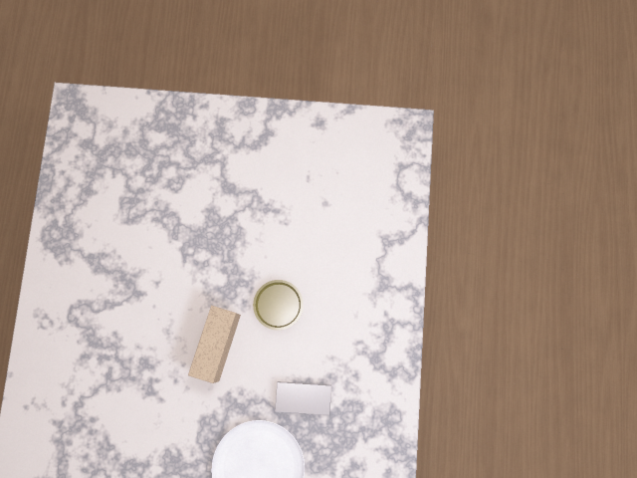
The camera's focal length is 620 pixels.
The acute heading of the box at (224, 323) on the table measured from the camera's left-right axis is 73 degrees.
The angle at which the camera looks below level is 80 degrees.
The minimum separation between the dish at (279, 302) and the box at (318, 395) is 81 mm.
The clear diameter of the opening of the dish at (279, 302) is 73 mm.
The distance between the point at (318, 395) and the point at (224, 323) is 186 mm.
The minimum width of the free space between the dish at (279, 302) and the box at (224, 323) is 23 mm.
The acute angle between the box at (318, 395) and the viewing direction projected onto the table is 85 degrees.
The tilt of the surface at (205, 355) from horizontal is 0 degrees.
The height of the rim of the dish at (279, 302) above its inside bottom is 10 mm.
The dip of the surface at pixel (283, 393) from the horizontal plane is 0 degrees.
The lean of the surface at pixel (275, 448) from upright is 90 degrees.
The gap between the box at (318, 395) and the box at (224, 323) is 89 mm.
